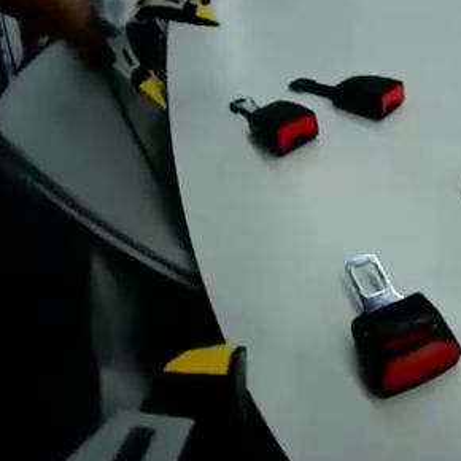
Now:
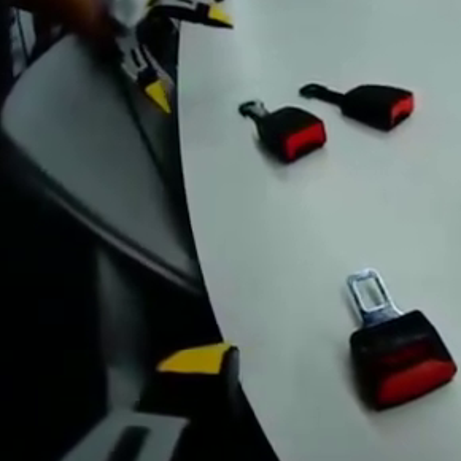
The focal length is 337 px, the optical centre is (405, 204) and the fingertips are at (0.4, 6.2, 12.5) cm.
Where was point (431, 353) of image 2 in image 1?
[435, 336]
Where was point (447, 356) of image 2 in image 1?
[451, 338]
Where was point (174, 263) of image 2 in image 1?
[169, 258]
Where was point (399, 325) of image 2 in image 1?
[401, 308]
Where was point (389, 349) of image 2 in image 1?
[392, 333]
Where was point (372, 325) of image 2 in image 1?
[373, 310]
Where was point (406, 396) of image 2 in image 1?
[411, 381]
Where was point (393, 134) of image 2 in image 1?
[385, 123]
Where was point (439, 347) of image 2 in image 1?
[443, 329]
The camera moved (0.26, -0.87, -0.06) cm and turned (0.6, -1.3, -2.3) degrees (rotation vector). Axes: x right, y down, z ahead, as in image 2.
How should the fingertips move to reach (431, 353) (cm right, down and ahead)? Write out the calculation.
Match in image 1: (435, 336)
Lens distortion: too large to triangulate
Depth ~ 17.0 cm
Right of the camera ~ 1.4 cm
Down from the camera ~ 8.1 cm
Offset = (right, down, depth) - fingertips = (1.4, 8.1, 17.0) - (0.4, 6.2, 12.5) = (1.0, 1.9, 4.5) cm
Is that point where the fingertips would close? no
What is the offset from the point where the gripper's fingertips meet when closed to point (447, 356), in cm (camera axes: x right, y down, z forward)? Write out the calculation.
Match in image 1: (451, 338)
Lens distortion: too large to triangulate
Depth ~ 17.1 cm
Right of the camera ~ 2.3 cm
Down from the camera ~ 8.4 cm
Offset = (right, down, depth) - fingertips = (2.3, 8.4, 17.1) - (0.4, 6.2, 12.5) = (1.9, 2.2, 4.6) cm
Is that point where the fingertips would close? no
